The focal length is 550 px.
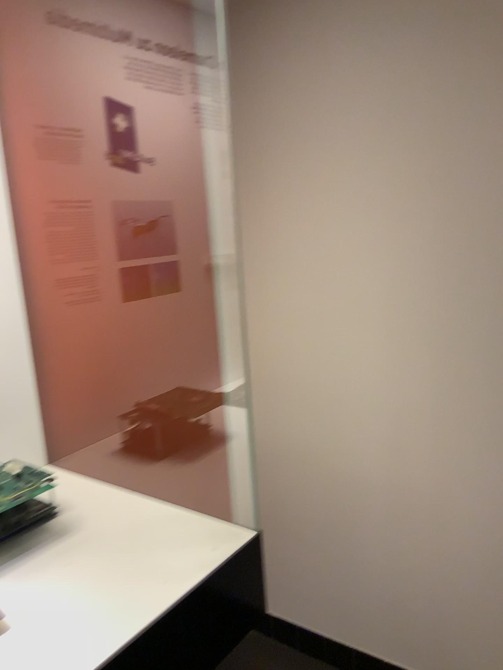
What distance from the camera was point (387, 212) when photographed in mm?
1405

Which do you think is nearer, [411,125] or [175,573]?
[175,573]

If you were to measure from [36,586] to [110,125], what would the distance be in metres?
1.02

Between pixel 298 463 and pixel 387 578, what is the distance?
41cm

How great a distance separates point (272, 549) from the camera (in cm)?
185

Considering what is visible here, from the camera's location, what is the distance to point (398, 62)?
132 cm

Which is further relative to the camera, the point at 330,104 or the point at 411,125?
the point at 330,104

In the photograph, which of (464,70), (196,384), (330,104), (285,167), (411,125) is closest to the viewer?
(464,70)

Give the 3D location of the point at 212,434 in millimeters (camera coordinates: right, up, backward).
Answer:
(-95, -266, -1379)

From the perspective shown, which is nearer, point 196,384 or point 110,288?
point 110,288

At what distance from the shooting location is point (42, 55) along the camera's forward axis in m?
1.18

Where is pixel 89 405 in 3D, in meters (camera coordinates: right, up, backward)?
(-0.40, -0.19, -1.37)

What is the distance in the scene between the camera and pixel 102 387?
4.64 ft

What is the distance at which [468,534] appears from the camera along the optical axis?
144cm

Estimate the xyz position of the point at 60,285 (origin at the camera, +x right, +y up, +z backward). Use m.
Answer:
(-0.44, 0.10, -1.27)

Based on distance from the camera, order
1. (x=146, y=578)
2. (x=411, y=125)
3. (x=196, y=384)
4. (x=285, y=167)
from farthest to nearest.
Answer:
(x=196, y=384) > (x=285, y=167) > (x=411, y=125) > (x=146, y=578)

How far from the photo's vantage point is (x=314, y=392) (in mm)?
1639

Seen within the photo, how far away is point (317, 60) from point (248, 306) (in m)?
0.70

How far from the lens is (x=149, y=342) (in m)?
1.58

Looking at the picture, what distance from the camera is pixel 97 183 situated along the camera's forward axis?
4.36 feet

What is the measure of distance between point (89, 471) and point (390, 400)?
79 cm

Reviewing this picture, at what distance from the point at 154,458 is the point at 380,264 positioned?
2.45ft

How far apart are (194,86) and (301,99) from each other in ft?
1.04
